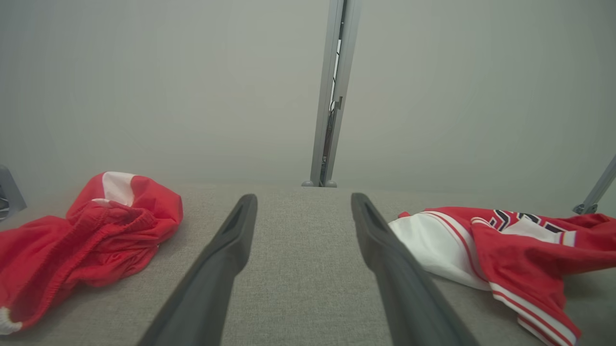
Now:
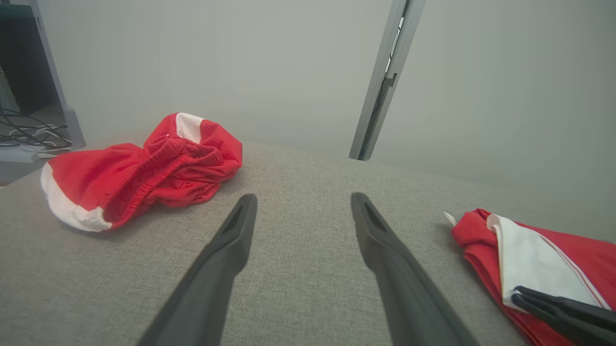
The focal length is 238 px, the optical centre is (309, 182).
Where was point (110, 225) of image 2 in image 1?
[20, 325]
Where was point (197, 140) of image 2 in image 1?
[129, 200]
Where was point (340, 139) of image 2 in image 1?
[299, 164]
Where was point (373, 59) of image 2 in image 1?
[318, 85]
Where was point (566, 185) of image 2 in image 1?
[515, 178]
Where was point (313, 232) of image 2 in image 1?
[264, 287]
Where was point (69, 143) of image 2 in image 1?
[7, 203]
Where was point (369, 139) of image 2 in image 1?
[327, 161]
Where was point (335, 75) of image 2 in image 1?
[283, 104]
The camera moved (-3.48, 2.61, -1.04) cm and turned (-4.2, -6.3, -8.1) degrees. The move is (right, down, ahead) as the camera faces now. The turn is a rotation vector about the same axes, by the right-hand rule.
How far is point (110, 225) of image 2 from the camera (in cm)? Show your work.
Match in image 1: (20, 325)
Lens distortion: too large to triangulate
Depth by eye ≈ 18.9 cm
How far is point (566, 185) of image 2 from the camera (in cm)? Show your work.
Match in image 1: (515, 178)
Lens distortion: too large to triangulate
Depth by eye ≈ 70.9 cm
